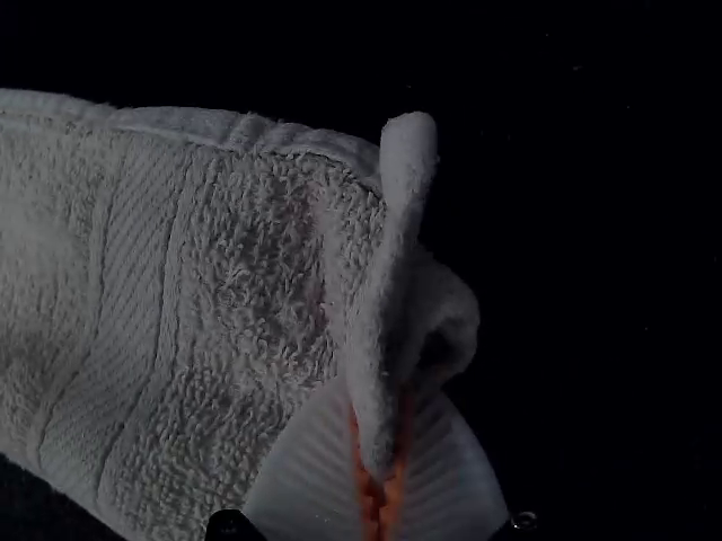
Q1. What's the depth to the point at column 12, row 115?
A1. 156 millimetres

